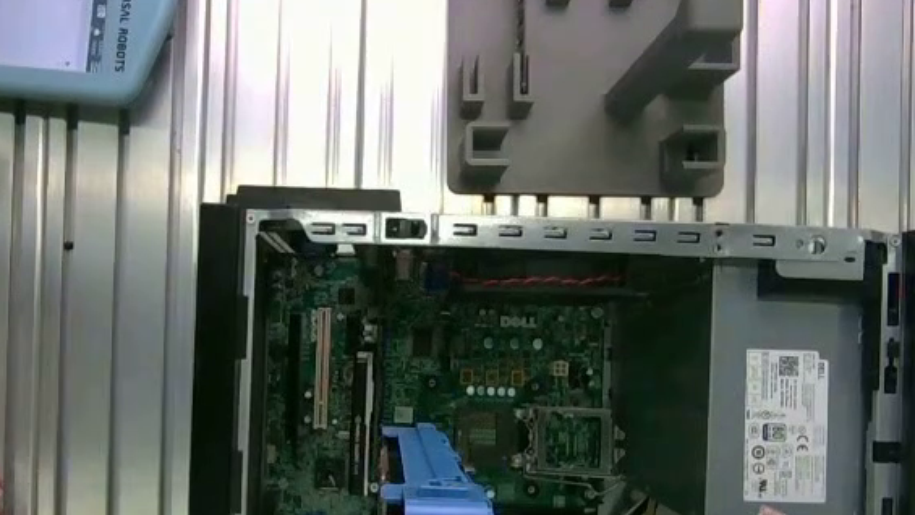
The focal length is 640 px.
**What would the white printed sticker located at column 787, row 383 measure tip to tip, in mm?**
around 76 millimeters

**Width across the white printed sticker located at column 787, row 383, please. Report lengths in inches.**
around 1.6 inches

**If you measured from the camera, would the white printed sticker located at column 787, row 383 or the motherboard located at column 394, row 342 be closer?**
the white printed sticker

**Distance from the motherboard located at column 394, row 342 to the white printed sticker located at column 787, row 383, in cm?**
around 24.8 centimeters

